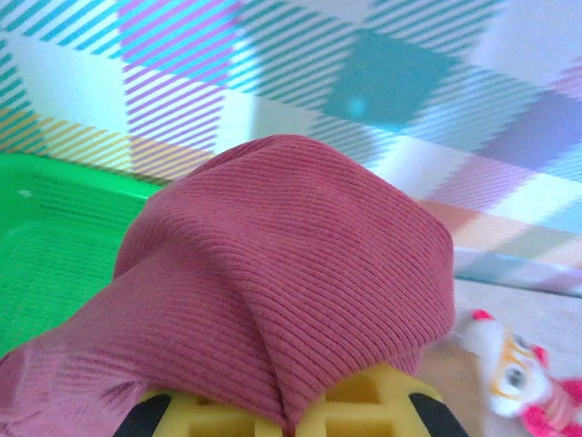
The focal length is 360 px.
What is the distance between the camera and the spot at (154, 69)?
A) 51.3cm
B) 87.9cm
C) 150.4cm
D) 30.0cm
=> D
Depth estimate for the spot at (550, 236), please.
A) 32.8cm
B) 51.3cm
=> B
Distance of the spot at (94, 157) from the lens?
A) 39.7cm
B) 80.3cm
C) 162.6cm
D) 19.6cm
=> A
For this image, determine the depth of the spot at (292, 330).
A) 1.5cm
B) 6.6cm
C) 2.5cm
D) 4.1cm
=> B
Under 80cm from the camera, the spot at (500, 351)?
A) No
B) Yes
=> B
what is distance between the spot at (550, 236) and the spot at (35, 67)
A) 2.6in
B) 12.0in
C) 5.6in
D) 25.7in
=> D
